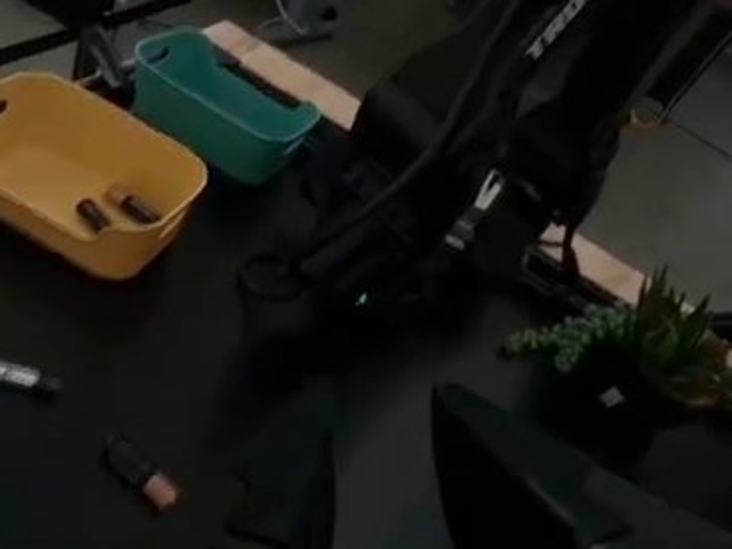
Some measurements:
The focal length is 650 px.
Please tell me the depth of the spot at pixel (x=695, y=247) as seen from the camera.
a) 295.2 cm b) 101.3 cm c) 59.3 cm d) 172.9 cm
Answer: a) 295.2 cm
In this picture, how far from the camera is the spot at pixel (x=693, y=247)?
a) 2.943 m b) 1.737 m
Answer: a) 2.943 m
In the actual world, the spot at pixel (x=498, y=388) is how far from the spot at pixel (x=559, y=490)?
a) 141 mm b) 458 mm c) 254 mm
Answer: b) 458 mm
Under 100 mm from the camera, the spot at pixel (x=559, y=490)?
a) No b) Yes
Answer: b) Yes
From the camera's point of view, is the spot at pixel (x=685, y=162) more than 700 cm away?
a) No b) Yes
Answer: a) No
